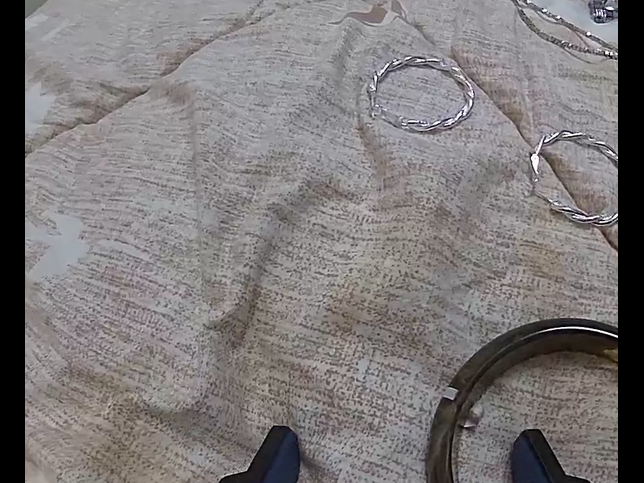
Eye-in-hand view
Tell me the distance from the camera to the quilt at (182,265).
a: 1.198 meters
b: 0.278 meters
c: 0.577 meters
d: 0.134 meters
d
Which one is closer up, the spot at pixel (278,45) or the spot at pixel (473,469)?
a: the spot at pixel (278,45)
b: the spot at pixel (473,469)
b
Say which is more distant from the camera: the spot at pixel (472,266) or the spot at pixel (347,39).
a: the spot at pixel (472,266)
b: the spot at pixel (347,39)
b
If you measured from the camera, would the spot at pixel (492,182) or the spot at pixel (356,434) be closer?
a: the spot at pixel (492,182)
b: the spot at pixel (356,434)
b
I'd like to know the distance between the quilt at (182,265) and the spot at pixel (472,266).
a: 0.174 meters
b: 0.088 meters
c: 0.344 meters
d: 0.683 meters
b
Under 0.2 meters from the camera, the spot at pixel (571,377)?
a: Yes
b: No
a
